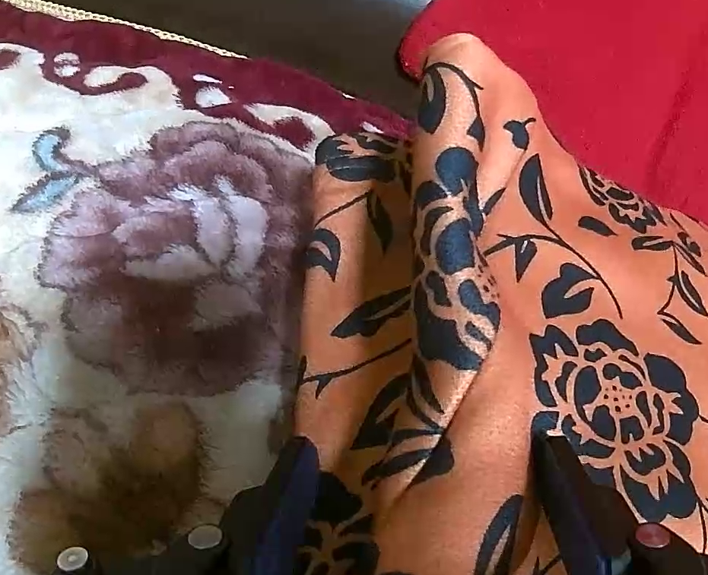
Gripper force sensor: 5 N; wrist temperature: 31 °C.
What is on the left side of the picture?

It is a fluffy cream blanket with purple and brown flowers and a dark red border.

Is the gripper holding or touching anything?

The gripper's jaws are at the orange fabric with the dark flower pattern, and they seem to be touching it.

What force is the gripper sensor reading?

The gripper force sensor reads 5 N.

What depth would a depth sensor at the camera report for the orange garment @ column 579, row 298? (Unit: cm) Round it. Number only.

14

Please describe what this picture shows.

A gripper's two dark jaws reach towards a folded orange cloth printed with dark flowers, with a fluffy floral blanket to its left and a plain red fabric behind it.

